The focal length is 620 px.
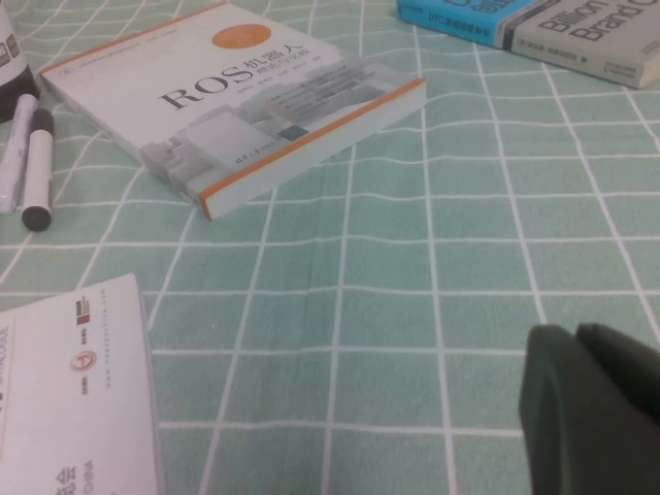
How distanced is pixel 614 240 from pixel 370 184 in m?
0.14

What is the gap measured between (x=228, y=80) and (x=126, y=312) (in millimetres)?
221

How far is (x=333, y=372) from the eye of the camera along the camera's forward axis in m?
0.27

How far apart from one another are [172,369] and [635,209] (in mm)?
252

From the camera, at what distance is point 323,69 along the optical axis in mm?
460

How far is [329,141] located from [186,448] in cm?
21.7

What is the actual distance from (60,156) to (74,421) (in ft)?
0.74

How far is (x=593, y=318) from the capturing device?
0.28 m

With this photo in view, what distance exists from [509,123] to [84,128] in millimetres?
298

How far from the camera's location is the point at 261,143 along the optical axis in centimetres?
38.9

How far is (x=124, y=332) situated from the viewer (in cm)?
29.8

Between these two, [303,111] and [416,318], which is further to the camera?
[303,111]

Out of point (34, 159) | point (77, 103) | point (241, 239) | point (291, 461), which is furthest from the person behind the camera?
point (77, 103)

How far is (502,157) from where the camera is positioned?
0.39 meters

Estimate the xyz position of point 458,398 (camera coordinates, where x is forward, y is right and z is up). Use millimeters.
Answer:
(253, 55, -58)

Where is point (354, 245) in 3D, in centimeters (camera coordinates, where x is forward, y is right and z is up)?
(33.4, 1.7, 0.5)

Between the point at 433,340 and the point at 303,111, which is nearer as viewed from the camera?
the point at 433,340

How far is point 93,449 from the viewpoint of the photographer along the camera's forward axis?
250mm

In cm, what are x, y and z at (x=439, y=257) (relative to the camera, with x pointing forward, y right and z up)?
(32.1, 6.1, -0.1)

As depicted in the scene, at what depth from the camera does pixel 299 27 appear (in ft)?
1.83

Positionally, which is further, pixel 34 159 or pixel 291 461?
pixel 34 159

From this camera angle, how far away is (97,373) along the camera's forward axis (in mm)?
279

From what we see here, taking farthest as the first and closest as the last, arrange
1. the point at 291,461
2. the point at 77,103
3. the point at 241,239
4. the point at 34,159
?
the point at 77,103
the point at 34,159
the point at 241,239
the point at 291,461
